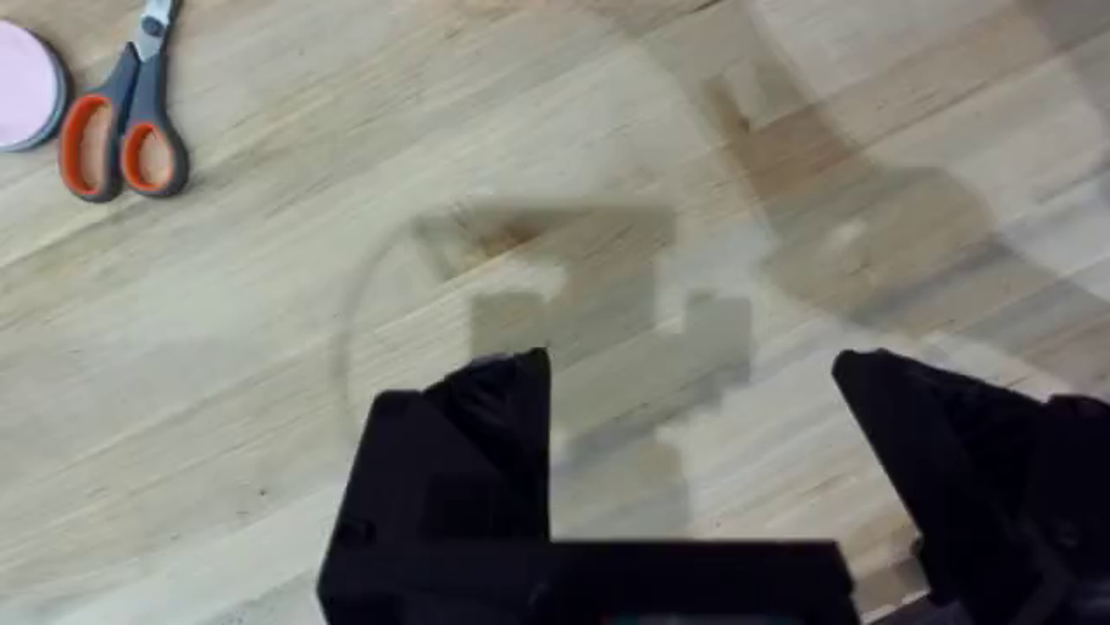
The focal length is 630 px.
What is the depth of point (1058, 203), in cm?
44.7
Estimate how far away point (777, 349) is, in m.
0.447
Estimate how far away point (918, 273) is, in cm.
44.7
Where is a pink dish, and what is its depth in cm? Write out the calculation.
Position in the image: (26, 87)
Opposite edges: (36, 35), (36, 144)
Apparent size = 144 - 35 = 109 px
Physical size ≈ 6.9 cm
Depth = focal length · physical size / apparent size = 630 · 6.9 / 109 = 39.9 cm
